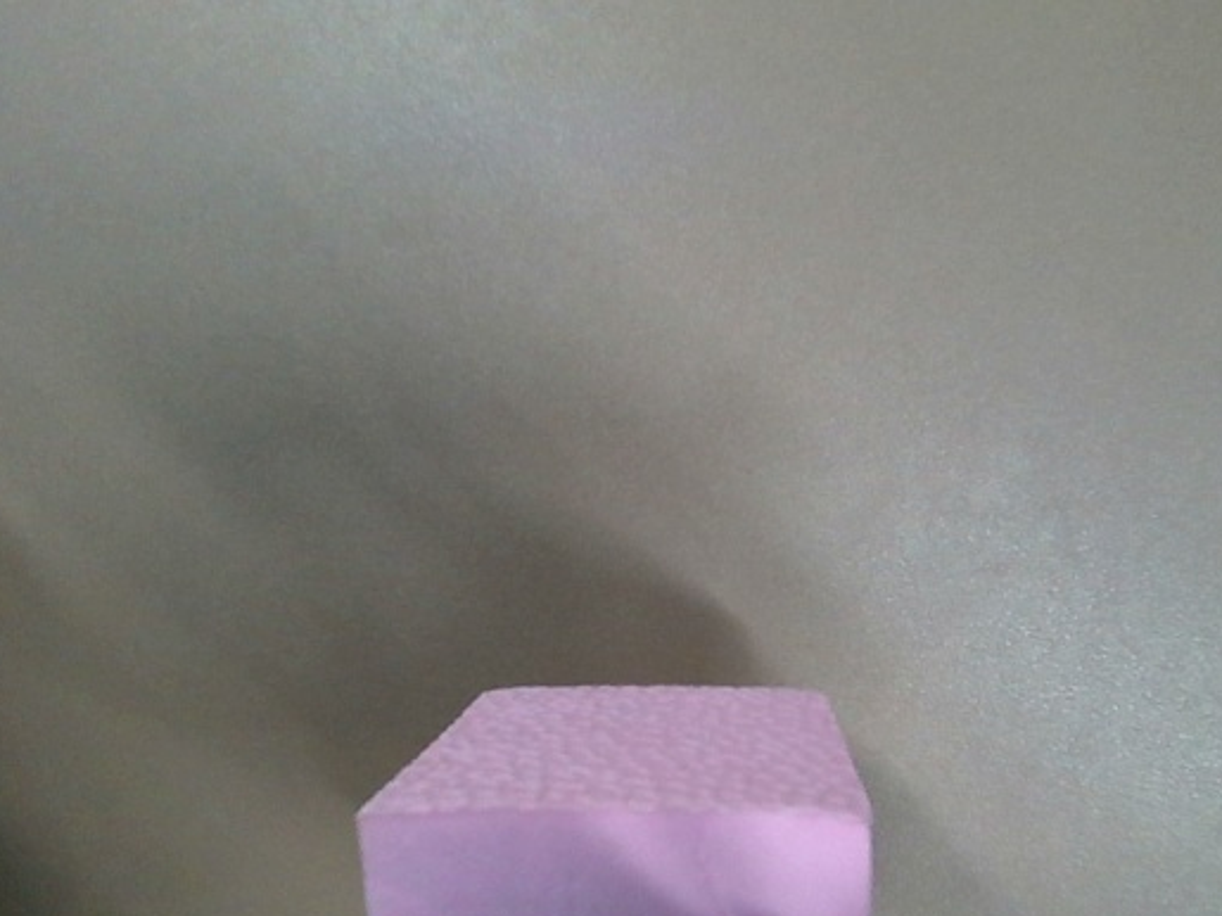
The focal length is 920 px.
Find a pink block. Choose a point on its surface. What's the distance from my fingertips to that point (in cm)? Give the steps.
Where the fingertips would meet: at (649, 907), depth ~ 16.4 cm
Pink block: at (618, 876), depth ~ 10.1 cm
Ahead = object depth - fingertip depth = 10.1 - 16.4 = -6.3 cm
Right of the fingertips ~ 0.1 cm
Down from the fingertips ~ -2.6 cm
Total distance = sqrt(ahead**2 + right**2 + down**2) = sqrt((-6.3)**2 + 0.1**2 + (-2.6)**2) = 6.8 cm
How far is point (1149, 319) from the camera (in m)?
0.191
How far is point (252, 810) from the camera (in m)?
0.212
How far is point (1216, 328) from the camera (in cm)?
19.0
